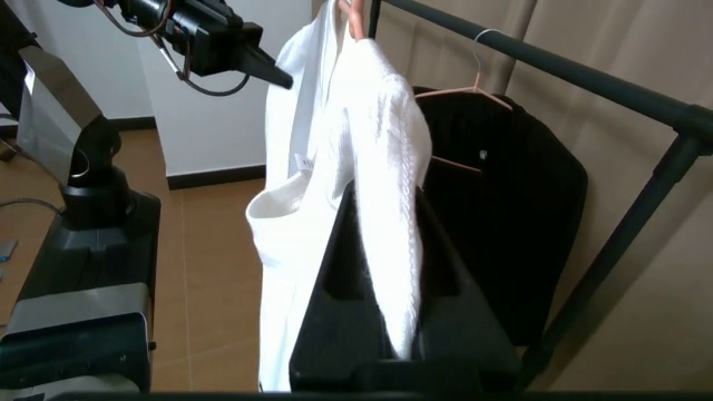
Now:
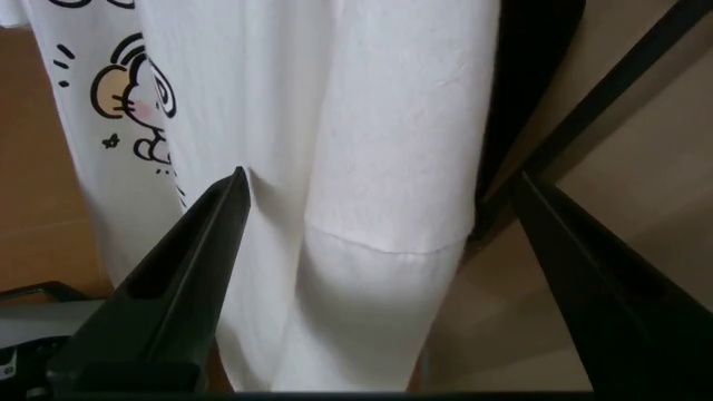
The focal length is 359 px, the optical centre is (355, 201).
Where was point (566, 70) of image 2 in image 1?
[589, 219]
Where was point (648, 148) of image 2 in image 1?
[679, 282]
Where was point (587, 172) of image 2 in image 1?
[633, 303]
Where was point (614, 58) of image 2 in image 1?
[624, 210]
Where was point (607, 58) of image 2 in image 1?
[619, 210]
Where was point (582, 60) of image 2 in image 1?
[599, 211]
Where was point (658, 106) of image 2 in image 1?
[674, 247]
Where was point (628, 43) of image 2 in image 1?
[632, 200]
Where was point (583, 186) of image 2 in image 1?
[634, 316]
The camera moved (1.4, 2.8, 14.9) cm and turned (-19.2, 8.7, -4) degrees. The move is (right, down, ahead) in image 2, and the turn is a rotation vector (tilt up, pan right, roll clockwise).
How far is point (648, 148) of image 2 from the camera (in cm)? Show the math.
In image 1: (679, 282)
Lens distortion: small
Without the rotation = (679, 282) rotated by (19.2, -8.7, 4) degrees = (584, 176)
Disparity in x = 584 - 648 = -64 px
Pixels from centre = 584 - 355 = 229 px
Depth = (focal length * move right - pixels from centre * move ahead) / disparity = (359 * 1.4 - 229 * 14.9) / (-64) = (502.6 - 3412.1) / (-64) = -2909.5 / (-64) = 45.5 cm
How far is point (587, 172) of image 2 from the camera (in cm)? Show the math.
In image 1: (633, 303)
Lens distortion: small
Without the rotation = (633, 303) rotated by (19.2, -8.7, 4) degrees = (543, 191)
Disparity in x = 543 - 587 = -44 px
Pixels from centre = 543 - 355 = 188 px
Depth = (focal length * move right - pixels from centre * move ahead) / disparity = (359 * 1.4 - 188 * 14.9) / (-44) = (502.6 - 2801.2) / (-44) = -2298.6 / (-44) = 52.2 cm
